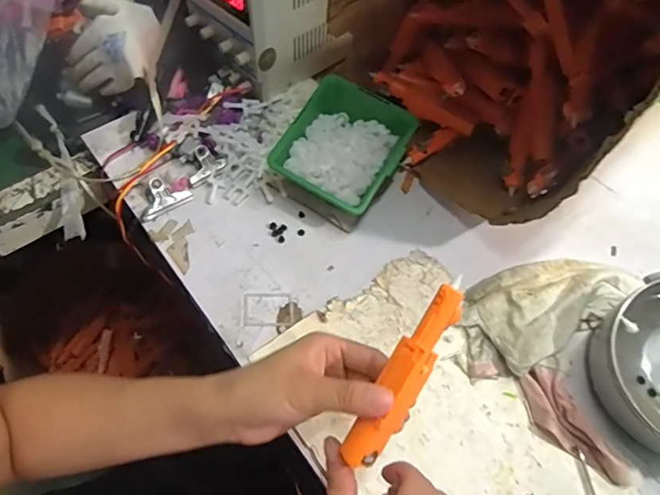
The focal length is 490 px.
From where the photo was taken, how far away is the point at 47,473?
0.35 meters

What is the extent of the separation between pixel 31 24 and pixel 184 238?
33.0 cm

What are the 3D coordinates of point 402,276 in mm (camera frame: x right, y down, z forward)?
(70, 28, 488)

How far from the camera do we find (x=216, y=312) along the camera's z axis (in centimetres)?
44.4

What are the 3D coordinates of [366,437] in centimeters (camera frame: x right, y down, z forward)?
(2.1, 11.3, 29.5)

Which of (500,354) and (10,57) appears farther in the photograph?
(10,57)

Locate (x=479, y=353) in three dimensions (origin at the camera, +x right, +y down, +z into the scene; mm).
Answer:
(133, 95, 453)

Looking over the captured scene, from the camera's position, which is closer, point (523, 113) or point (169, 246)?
point (169, 246)

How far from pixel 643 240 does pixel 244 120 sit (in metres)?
0.44

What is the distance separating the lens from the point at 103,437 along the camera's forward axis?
332mm

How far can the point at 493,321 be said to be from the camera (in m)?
0.46

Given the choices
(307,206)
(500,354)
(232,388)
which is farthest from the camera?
(307,206)

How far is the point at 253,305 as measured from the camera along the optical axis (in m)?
0.45

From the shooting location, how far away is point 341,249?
49.7 cm

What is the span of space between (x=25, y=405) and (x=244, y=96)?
362 millimetres

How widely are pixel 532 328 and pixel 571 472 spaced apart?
118 mm

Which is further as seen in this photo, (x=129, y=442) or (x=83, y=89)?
(x=83, y=89)

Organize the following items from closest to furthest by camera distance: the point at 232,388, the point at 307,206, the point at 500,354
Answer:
the point at 232,388 → the point at 500,354 → the point at 307,206

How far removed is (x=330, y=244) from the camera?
0.50 m

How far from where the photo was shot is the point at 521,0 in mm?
514

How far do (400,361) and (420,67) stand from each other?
0.38m

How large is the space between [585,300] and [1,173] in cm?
63.1

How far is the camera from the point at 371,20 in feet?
1.74
